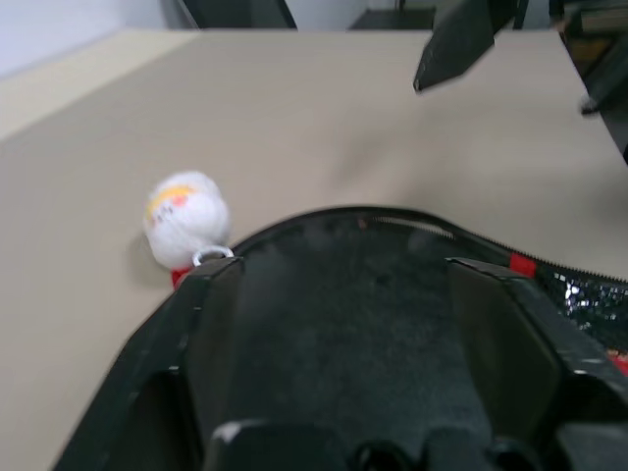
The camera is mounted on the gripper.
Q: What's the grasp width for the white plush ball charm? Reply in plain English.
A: Probably around 2.0 inches.
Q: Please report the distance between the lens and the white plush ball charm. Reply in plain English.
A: Roughly 9.1 inches from the viewpoint.
